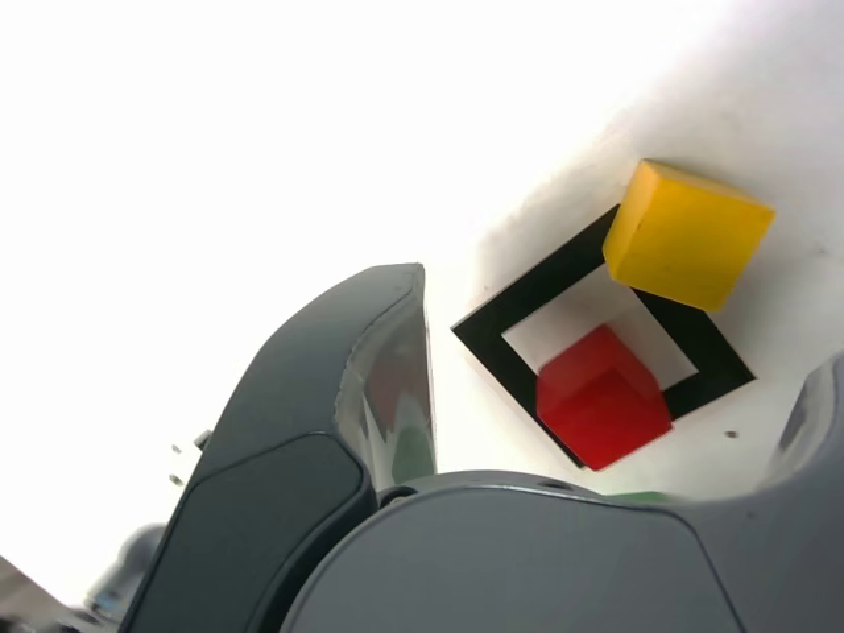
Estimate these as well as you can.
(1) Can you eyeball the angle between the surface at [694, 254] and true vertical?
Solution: 88°
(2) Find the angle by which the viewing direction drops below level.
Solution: 62°
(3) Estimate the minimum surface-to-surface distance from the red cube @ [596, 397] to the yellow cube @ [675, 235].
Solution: 3.3 centimeters
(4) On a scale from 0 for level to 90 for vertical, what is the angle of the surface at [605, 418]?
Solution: 5°
